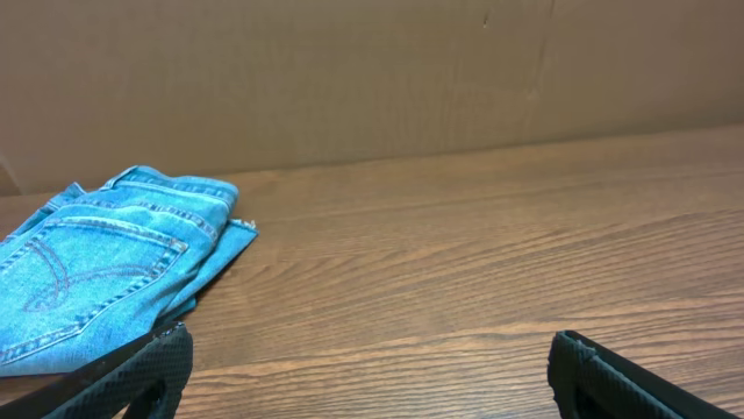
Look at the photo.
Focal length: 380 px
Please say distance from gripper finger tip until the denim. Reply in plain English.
Distance is 0.332 meters.
